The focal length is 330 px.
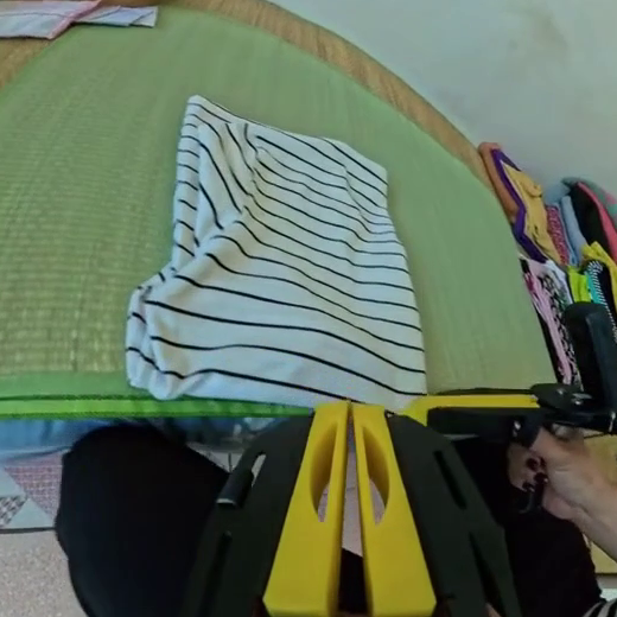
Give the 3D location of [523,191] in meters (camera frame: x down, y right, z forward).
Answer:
(-0.529, 0.818, 1.174)

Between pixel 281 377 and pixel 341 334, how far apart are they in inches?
3.29

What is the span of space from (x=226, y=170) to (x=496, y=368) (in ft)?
1.81

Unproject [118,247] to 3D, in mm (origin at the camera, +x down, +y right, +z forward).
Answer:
(-62, -163, 274)

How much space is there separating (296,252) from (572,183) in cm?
172.6

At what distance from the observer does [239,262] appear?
0.31m

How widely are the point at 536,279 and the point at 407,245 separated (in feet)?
2.27

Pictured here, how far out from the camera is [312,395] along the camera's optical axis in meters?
0.27

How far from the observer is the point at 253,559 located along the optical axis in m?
0.06

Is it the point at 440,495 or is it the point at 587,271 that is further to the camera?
the point at 587,271

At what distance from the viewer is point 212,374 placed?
23.9cm

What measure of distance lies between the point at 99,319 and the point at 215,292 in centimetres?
9.5

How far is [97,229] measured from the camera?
271 mm

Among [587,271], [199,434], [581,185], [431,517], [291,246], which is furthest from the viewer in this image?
[581,185]

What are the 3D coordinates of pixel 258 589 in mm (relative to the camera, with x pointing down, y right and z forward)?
(55, -12, 51)

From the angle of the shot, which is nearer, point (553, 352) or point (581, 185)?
point (553, 352)

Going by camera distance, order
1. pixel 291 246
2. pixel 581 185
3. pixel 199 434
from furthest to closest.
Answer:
pixel 581 185 > pixel 291 246 > pixel 199 434

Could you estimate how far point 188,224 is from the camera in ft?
0.98

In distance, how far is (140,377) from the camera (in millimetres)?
218

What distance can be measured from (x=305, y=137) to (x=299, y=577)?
19.94 inches

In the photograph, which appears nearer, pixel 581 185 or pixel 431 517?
pixel 431 517

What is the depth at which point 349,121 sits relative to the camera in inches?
25.22

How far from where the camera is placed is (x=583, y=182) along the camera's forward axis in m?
1.30
